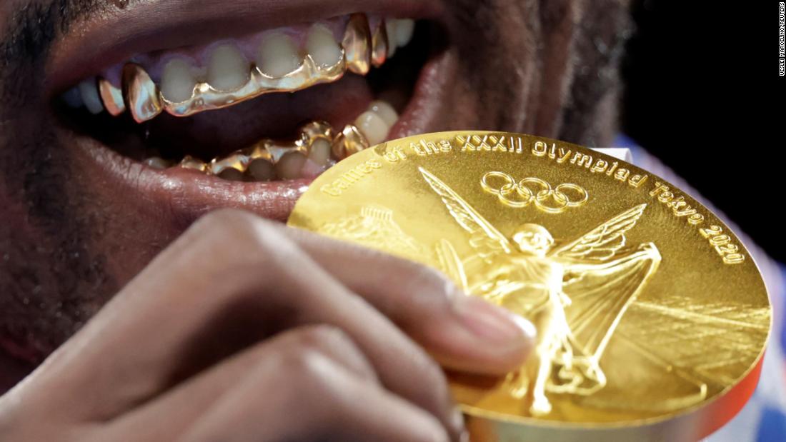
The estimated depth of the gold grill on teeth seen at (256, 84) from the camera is 18.3 cm.
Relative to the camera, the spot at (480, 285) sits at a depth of 13.3 cm.
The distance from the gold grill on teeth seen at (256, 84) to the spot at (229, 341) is 7.0 cm.
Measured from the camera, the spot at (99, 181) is 17.6 cm away.
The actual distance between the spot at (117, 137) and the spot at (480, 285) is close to 7.7 cm.
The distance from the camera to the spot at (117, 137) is 18.5 cm.
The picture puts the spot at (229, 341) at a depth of 12.2 cm.
